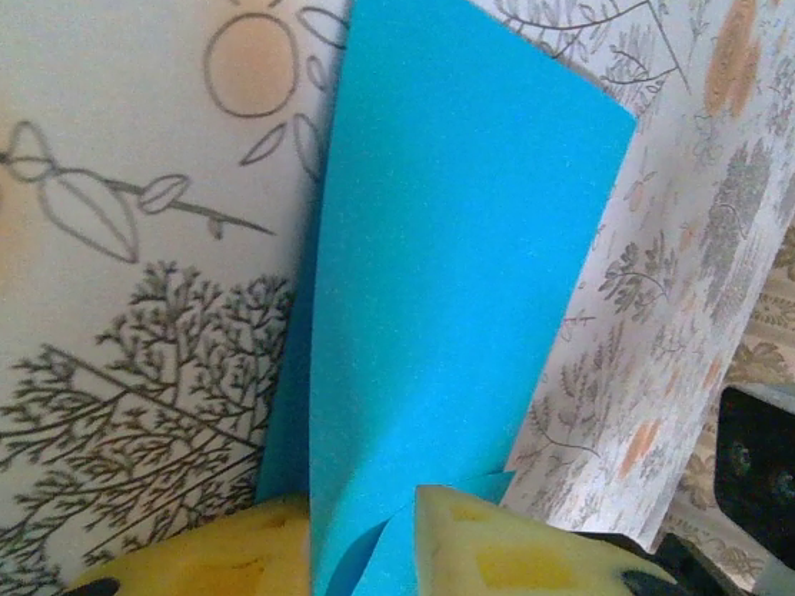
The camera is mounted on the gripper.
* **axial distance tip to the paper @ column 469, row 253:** 3.2 centimetres.
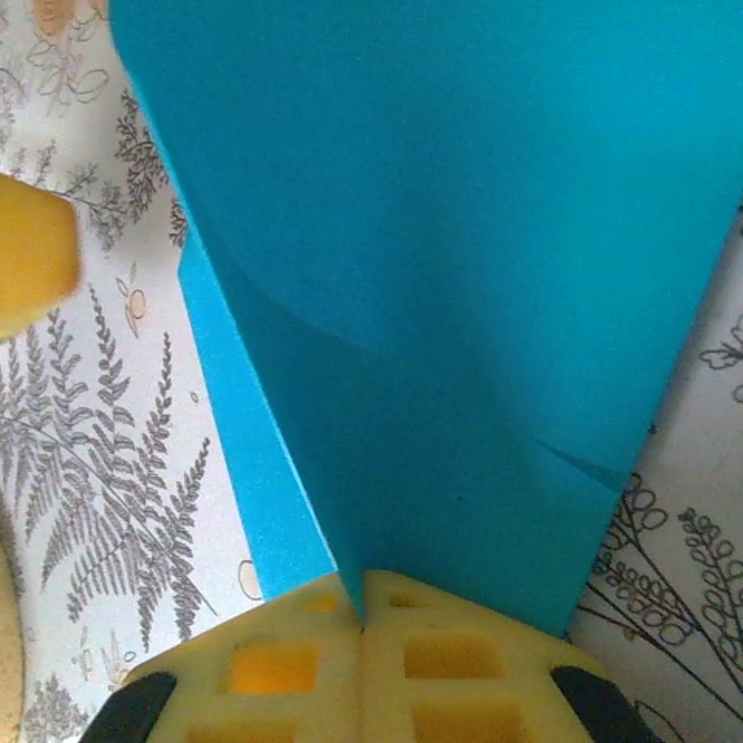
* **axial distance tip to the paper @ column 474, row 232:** 0.7 centimetres.
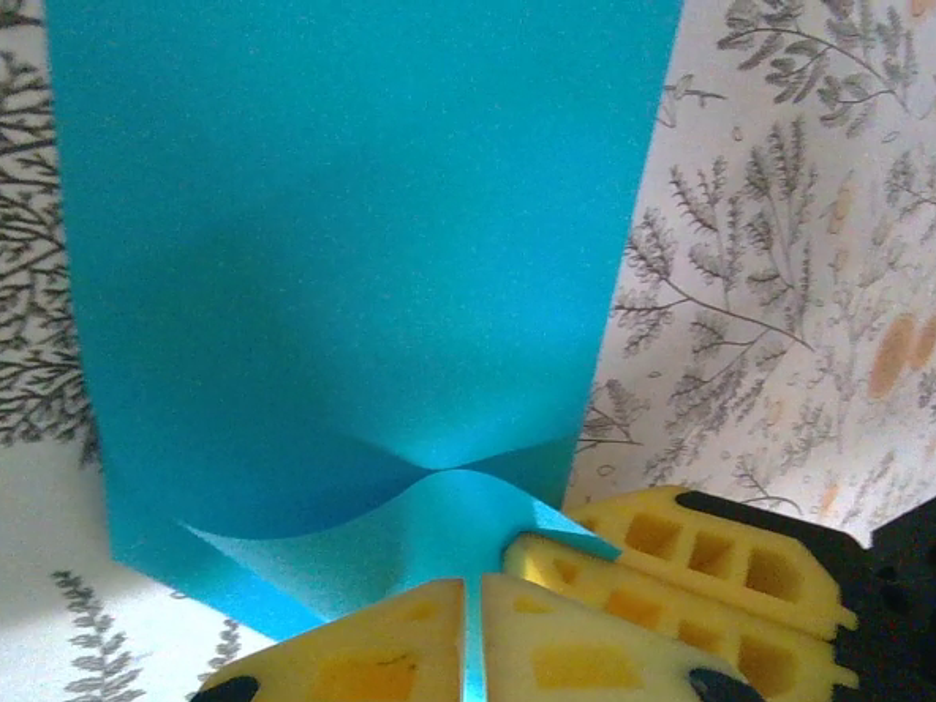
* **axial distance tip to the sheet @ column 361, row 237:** 2.7 centimetres.
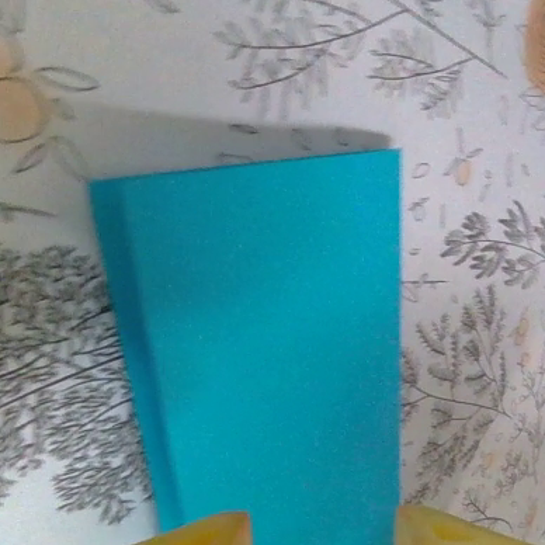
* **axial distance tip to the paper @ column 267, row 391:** 5.4 centimetres.
